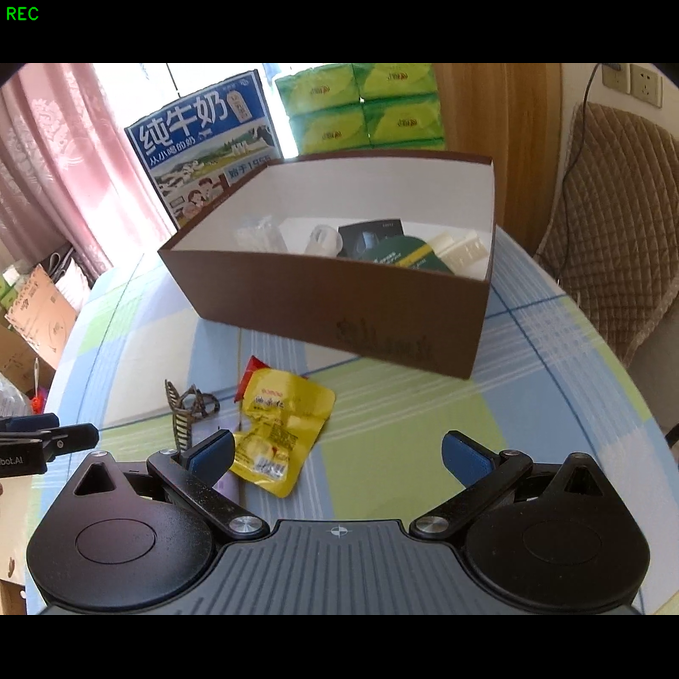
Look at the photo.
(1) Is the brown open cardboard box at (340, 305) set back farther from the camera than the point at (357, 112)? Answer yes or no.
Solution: no
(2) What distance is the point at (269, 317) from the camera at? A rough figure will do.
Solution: 13in
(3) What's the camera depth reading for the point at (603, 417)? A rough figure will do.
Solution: 8in
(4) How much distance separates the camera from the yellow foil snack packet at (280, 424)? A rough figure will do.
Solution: 11in
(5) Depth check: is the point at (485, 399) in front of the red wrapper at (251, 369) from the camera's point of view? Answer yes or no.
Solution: yes
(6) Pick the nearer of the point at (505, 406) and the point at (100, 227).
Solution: the point at (505, 406)
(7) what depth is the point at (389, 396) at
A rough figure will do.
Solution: 11in
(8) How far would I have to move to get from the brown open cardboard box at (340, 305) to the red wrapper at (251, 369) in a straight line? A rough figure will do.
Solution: 4in
